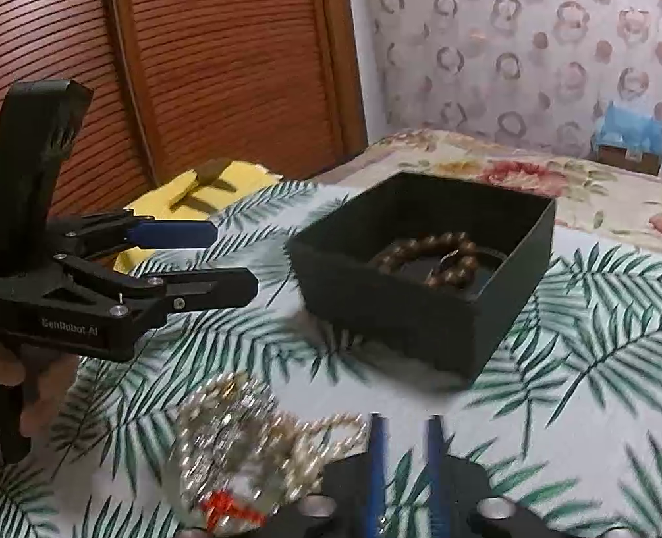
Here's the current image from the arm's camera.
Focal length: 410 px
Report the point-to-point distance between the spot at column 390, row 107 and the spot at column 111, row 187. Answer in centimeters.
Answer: 182.5 centimeters
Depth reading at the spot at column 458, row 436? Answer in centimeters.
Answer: 17.2 centimeters
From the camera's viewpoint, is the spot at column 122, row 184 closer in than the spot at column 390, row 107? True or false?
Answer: true
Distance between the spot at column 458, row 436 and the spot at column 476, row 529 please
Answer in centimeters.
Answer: 11.6 centimeters
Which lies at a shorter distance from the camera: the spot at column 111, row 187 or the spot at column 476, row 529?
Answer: the spot at column 476, row 529
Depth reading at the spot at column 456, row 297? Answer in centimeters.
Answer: 17.4 centimeters
